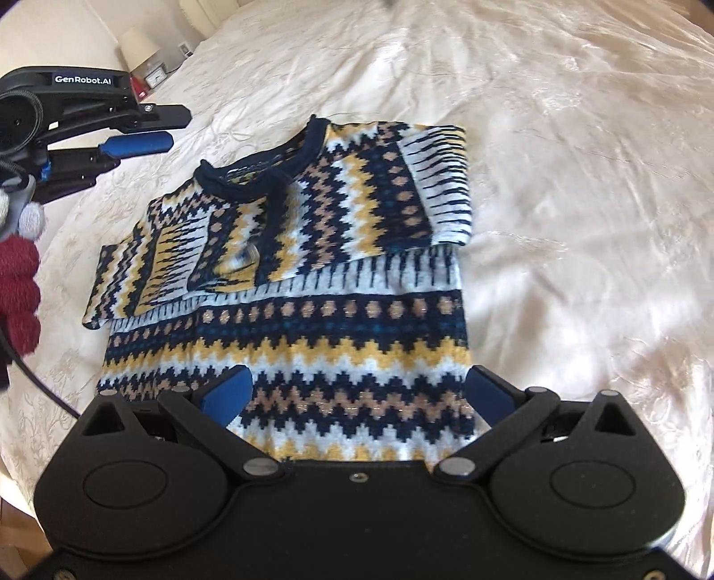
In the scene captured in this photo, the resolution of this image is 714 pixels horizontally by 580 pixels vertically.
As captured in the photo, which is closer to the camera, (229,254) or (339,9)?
(229,254)

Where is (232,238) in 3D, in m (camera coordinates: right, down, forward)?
(-0.129, -0.056, 0.310)

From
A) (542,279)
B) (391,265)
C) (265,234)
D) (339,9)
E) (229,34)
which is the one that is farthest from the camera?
(229,34)

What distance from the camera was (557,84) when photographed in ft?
0.92

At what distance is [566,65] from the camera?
29.1 centimetres

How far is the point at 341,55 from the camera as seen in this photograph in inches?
18.98

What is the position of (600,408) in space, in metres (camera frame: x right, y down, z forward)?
(0.063, 0.030, 0.068)

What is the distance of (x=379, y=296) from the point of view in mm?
235

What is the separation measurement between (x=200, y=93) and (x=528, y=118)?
728 mm

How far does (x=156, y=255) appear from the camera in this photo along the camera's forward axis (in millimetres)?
345

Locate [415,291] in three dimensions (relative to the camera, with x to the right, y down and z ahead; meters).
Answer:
(0.036, -0.002, 0.226)

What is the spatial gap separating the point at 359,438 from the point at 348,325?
79mm

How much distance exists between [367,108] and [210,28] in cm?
157.3

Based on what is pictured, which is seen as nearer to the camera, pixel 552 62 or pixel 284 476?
pixel 284 476

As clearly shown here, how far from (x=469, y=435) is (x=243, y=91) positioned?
25.65 inches

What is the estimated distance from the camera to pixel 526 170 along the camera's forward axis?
24.5 centimetres

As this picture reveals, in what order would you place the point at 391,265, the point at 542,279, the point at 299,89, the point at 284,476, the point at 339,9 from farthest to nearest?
the point at 339,9, the point at 299,89, the point at 391,265, the point at 542,279, the point at 284,476

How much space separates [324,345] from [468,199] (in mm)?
156

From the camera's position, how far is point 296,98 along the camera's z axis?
432 millimetres

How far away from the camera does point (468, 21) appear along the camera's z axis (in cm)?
43.6

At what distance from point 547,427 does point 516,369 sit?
4.82 inches

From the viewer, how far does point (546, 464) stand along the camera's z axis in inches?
2.04

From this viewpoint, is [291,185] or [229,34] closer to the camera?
[291,185]
